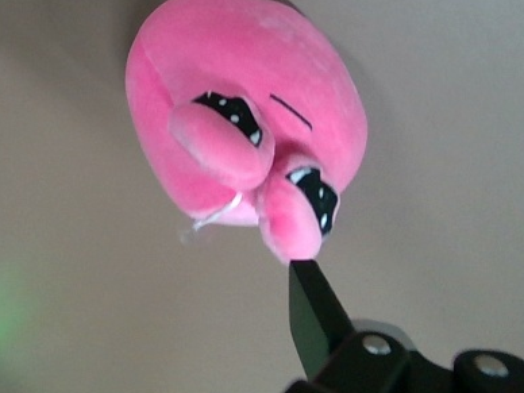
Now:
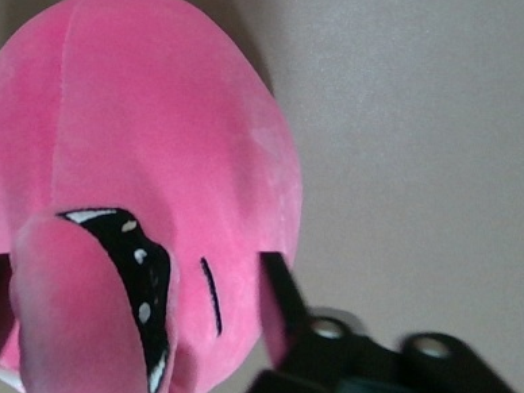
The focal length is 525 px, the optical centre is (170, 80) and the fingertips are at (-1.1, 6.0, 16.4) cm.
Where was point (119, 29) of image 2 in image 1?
[165, 27]
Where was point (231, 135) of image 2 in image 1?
[247, 32]
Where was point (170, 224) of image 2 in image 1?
[239, 88]
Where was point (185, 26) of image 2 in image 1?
[196, 1]
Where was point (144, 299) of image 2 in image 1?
[232, 113]
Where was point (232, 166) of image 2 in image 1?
[256, 45]
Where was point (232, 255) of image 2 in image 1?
[285, 84]
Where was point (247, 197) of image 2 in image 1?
[274, 54]
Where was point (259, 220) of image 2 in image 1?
[289, 61]
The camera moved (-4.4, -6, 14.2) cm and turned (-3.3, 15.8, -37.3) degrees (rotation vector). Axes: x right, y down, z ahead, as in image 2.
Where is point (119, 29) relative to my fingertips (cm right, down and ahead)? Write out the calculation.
Same point in image 1: (165, 27)
Lens distortion: small
Without the rotation = (165, 27) rotated by (3.3, -15.8, 37.3) degrees = (71, -43)
Parallax in y = -43 − 29 = -72 px
Pixels from centre = -43 − 80 = -123 px
Depth = (focal length × move down − pixels from centre × move ahead) ÷ parallax = (525 × (-6) − (-123) × 14.2) ÷ (-72) = (-3150 − (-1746.6)) ÷ (-72) = -1403.4 ÷ (-72) = 19.5 cm
Right of the camera = (x − centre x) × depth ÷ focal length = (119 − 170) × 19.5 ÷ 525 = -1.9 cm
Down from the camera = (y − centre y) × depth ÷ focal length = (29 − 80) × 19.5 ÷ 525 = -1.9 cm
From the fingertips = (right, down, depth) − fingertips = (-1.9, -1.9, 19.5) − (-1.1, 6.0, 16.4) = (-0.8, -7.9, 3.1) cm
Would closing now pinch that exact spot? no
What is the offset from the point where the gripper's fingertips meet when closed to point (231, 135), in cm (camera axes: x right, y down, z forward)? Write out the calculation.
Same point in image 1: (247, 32)
Lens distortion: small
Without the rotation = (247, 32) rotated by (3.3, -15.8, 37.3) degrees = (134, 15)
Parallax in y = 15 − 135 = -120 px
Pixels from centre = 15 − 80 = -65 px
Depth = (focal length × move down − pixels from centre × move ahead) ÷ parallax = (525 × (-6) − (-65) × 14.2) ÷ (-120) = (-3150 − (-923)) ÷ (-120) = -2227 ÷ (-120) = 18.6 cm
Right of the camera = (x − centre x) × depth ÷ focal length = (231 − 170) × 18.6 ÷ 525 = 2.2 cm
Down from the camera = (y − centre y) × depth ÷ focal length = (135 − 80) × 18.6 ÷ 525 = 1.9 cm
From the fingertips = (right, down, depth) − fingertips = (2.2, 1.9, 18.6) − (-1.1, 6.0, 16.4) = (3.3, -4.1, 2.2) cm
Would closing now pinch that exact spot? no
